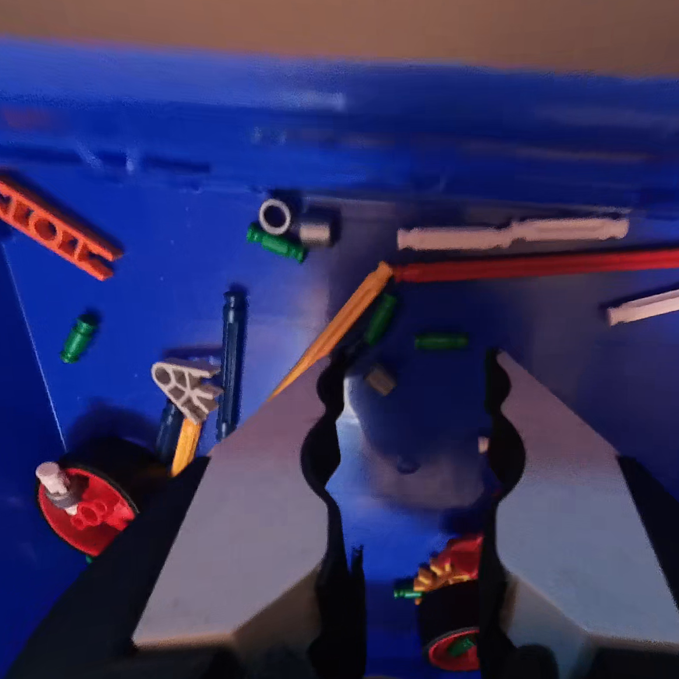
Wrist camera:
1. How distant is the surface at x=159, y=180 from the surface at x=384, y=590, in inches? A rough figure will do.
7 inches.
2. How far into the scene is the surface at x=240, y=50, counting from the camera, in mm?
145 millimeters.
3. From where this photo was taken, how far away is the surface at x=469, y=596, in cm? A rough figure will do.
17 centimeters.
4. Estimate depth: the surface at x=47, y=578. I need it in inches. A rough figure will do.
7 inches.
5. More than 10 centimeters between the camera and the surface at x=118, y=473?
Yes.
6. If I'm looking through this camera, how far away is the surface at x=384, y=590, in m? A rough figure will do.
0.19 meters.
